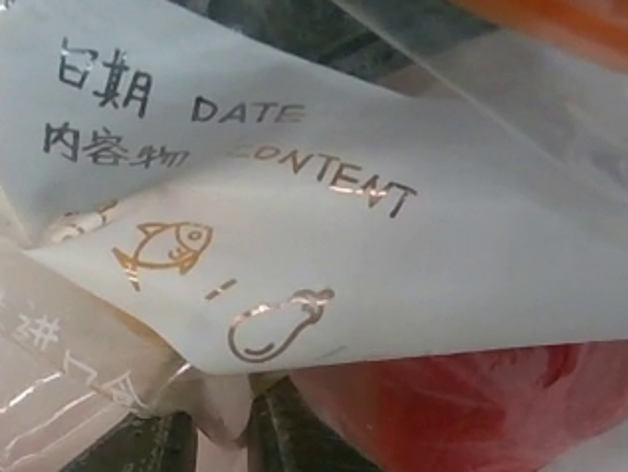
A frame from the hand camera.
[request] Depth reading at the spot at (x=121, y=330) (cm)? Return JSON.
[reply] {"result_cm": 16.1}
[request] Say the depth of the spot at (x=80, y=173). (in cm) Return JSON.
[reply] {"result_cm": 9.9}
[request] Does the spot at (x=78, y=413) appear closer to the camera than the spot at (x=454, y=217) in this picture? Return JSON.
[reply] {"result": false}
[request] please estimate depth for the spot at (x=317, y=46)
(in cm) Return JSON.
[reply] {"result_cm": 9.0}
